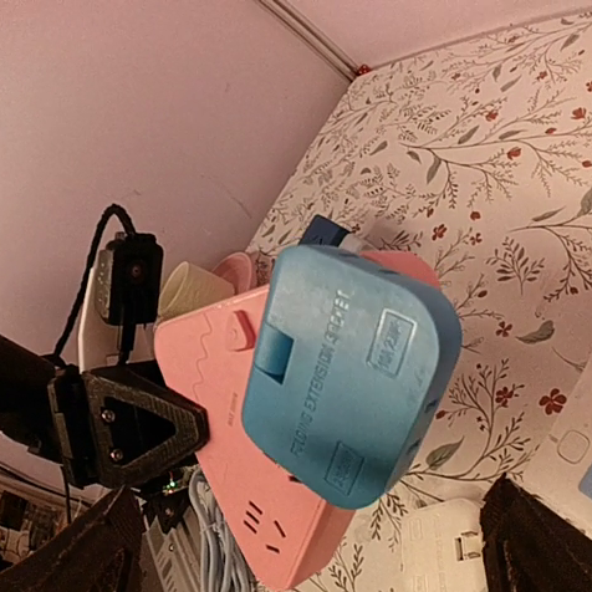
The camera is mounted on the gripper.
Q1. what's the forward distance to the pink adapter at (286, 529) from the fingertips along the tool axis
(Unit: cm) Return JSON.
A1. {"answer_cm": 3.1}

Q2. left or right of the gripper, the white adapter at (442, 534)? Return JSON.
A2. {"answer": "right"}

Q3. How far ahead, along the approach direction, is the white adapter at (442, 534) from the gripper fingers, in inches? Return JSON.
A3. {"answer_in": 3.0}

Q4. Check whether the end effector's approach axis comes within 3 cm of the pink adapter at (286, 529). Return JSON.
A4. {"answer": false}

